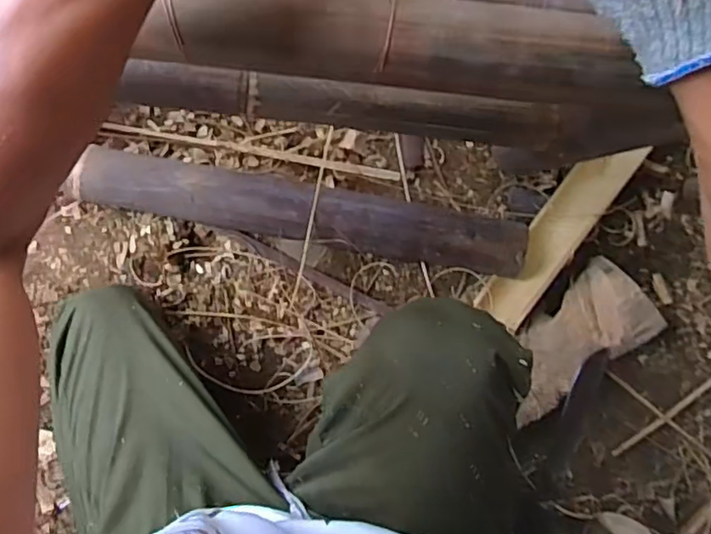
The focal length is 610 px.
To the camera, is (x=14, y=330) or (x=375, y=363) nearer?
(x=14, y=330)

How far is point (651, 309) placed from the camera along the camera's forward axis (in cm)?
74.0

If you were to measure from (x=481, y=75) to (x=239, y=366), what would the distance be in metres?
0.516

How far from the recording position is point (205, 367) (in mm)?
778

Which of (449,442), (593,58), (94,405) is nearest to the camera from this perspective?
(593,58)

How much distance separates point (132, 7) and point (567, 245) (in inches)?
23.54

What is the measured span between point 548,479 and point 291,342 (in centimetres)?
37.5

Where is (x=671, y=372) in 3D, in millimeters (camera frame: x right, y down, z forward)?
(406, 135, 808)

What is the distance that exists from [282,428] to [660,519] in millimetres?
506

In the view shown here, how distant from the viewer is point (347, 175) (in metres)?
0.770

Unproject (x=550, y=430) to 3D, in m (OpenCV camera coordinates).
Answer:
(0.249, 0.209, 0.791)

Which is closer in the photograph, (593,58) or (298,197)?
(593,58)

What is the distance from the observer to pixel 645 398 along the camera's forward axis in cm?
81.2

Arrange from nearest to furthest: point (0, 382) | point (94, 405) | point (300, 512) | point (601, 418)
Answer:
point (0, 382) < point (300, 512) < point (94, 405) < point (601, 418)

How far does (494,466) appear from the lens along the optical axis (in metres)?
0.468

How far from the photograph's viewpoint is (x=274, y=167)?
30.02 inches

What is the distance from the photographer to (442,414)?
418 mm

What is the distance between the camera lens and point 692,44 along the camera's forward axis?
0.992 feet

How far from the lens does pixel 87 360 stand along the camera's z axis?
62.9 cm

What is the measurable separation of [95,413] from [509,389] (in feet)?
1.351

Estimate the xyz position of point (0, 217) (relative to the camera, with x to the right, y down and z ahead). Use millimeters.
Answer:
(-159, -22, 261)

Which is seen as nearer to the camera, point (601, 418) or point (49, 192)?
point (49, 192)

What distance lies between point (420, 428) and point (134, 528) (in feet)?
0.999
